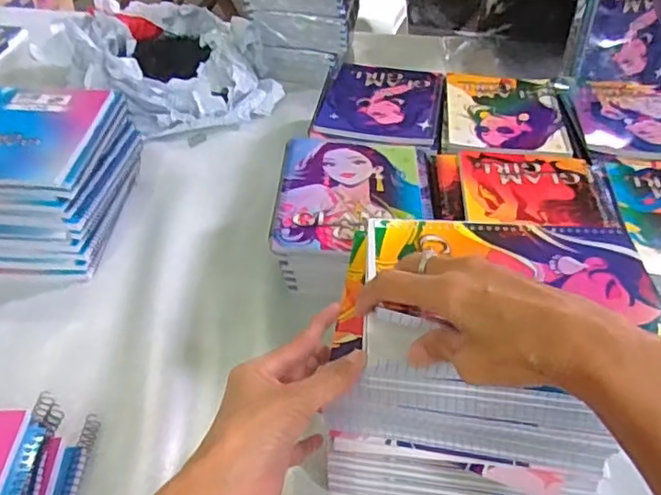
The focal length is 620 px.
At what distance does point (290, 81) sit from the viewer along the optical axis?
1.072 meters

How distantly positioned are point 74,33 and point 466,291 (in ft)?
2.743

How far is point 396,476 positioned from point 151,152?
1.915ft

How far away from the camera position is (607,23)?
3.640ft

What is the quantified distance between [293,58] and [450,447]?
30.94 inches

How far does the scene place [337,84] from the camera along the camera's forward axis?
2.824ft

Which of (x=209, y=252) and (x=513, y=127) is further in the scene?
(x=513, y=127)

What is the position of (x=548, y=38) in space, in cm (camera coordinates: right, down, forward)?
(44.0, -42.3, 123.5)

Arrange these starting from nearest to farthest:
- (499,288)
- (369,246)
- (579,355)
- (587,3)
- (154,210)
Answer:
1. (579,355)
2. (499,288)
3. (369,246)
4. (154,210)
5. (587,3)

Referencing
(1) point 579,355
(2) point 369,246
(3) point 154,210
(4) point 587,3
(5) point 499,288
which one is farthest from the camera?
(4) point 587,3

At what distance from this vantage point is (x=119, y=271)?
668 mm

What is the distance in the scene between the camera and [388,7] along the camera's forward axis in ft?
7.072

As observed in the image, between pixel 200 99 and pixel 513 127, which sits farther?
pixel 200 99

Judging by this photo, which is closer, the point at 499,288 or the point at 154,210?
the point at 499,288

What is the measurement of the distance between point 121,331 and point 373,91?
0.464m

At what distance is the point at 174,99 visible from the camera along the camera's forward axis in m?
0.886

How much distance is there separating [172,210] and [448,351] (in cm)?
49.4

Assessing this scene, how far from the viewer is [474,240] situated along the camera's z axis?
46.7cm

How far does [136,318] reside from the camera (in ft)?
2.005

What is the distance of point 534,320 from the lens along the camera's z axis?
29.1 cm

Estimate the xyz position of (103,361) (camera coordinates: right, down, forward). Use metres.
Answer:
(-0.209, 0.105, 0.571)

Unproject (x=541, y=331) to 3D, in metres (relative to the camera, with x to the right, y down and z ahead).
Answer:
(0.100, 0.040, 0.288)

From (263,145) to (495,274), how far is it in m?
0.610
